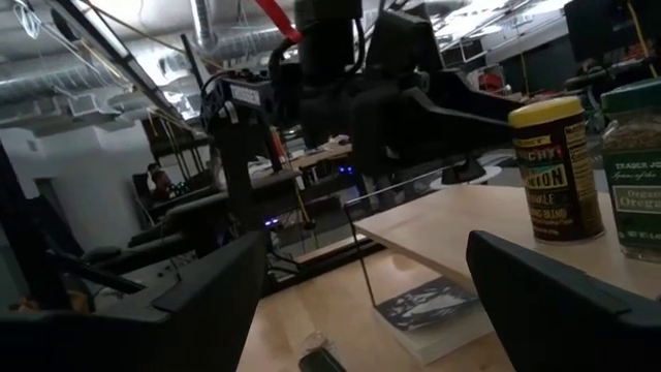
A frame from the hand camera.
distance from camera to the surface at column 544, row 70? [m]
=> 4.8m
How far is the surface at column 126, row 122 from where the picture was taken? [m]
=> 4.7m
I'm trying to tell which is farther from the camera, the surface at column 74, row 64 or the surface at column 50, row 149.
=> the surface at column 50, row 149
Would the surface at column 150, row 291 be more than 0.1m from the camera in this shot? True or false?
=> false
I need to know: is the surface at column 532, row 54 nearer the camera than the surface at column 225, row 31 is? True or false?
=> false
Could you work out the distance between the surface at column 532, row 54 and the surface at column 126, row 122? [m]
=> 5.9m
